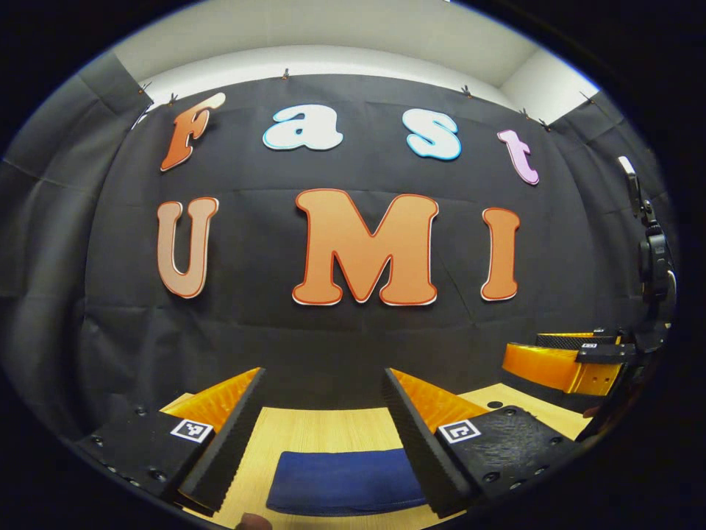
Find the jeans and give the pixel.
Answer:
[345,482]

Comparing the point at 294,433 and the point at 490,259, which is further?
the point at 490,259

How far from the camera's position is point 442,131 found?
2.039ft

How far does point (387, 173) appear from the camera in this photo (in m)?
0.604

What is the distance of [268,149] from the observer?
0.576 meters

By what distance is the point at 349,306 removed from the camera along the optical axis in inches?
22.90

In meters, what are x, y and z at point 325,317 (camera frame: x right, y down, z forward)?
(-0.068, 0.151, 0.579)

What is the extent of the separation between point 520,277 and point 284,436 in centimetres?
87.8

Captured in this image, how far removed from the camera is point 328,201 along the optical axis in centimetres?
56.7

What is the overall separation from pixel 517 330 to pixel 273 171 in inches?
37.80

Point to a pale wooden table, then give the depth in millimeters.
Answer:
[326,430], 485 millimeters

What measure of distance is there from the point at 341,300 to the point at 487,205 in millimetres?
556

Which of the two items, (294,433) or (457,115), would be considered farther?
(457,115)

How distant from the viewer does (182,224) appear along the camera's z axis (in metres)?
0.531

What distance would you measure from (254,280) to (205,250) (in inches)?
6.71

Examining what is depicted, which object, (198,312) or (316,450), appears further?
(198,312)

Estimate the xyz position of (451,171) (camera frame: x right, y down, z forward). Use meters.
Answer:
(0.305, -0.322, 0.622)

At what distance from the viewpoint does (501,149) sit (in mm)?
662

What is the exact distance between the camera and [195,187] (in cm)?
53.6
